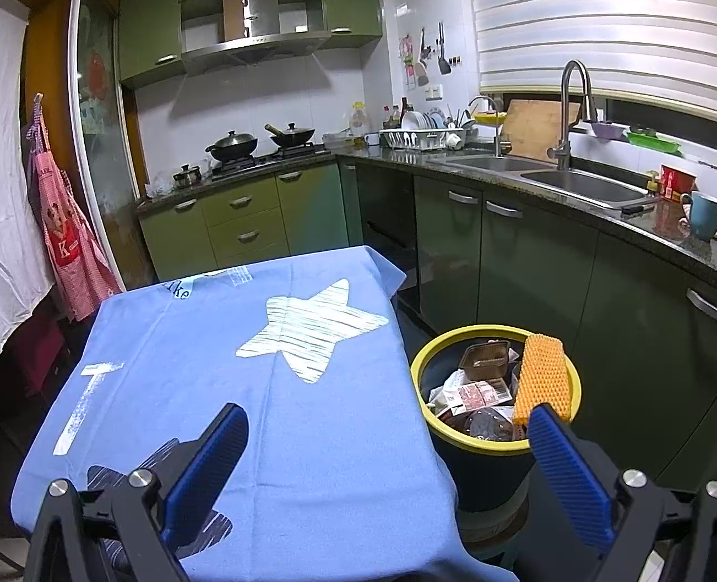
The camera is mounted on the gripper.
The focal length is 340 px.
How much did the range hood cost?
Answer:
Can't tell from the photo.
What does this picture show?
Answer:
A kitchen with green cabinets, a stove with two pans and a sink, seen past two gripper jaws, with a blue star-patterned cloth over a table and a yellow-rimmed bin of rubbish beside it.
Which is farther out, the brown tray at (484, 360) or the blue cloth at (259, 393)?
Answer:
The brown tray is the farther one.
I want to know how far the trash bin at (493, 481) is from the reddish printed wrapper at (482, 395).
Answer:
roughly 132 millimetres
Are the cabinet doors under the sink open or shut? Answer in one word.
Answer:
Shut
